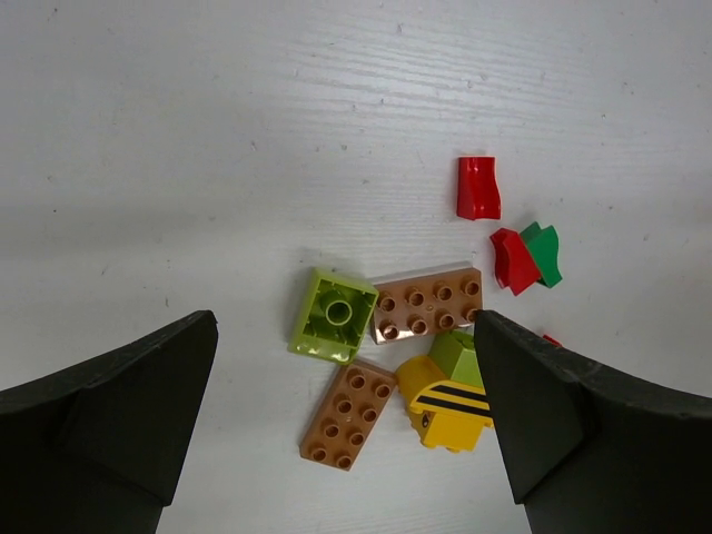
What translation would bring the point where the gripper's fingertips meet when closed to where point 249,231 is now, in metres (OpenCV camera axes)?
(-0.048, -0.037, 0.067)

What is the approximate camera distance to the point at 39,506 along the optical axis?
0.072 m

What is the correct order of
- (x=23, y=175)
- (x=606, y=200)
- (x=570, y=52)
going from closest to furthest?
1. (x=23, y=175)
2. (x=570, y=52)
3. (x=606, y=200)

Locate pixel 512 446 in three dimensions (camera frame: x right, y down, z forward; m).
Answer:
(0.041, 0.046, 0.115)

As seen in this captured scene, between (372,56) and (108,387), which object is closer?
(108,387)

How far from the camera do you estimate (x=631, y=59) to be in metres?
0.237

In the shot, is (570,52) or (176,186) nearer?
(176,186)

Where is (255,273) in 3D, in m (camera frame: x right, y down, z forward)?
(-0.053, 0.000, 0.222)

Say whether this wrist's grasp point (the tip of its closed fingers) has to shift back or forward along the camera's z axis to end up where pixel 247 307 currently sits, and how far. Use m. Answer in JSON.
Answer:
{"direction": "forward", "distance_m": 0.076}

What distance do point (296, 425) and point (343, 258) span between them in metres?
0.101

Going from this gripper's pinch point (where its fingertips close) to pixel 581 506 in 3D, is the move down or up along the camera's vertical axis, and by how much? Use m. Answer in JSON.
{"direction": "down", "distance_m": 0.027}

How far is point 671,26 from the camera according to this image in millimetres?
237

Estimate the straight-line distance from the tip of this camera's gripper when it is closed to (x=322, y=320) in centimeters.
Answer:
7.6

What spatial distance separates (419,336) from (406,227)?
59 mm

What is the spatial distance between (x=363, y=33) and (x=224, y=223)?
0.367 ft

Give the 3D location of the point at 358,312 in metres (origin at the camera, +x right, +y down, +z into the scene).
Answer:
(0.000, 0.020, 0.223)

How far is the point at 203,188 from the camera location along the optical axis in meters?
0.206

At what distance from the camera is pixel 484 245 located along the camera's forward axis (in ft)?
0.807

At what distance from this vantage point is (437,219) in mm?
236

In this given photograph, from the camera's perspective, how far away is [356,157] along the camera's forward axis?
21.8 cm

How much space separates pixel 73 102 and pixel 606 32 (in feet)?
0.871

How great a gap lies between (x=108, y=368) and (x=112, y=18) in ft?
0.536

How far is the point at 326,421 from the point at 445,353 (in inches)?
3.00

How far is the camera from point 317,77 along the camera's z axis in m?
0.205

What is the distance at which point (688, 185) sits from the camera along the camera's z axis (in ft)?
0.872

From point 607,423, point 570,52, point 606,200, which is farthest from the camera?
point 606,200

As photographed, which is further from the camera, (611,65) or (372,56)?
(611,65)
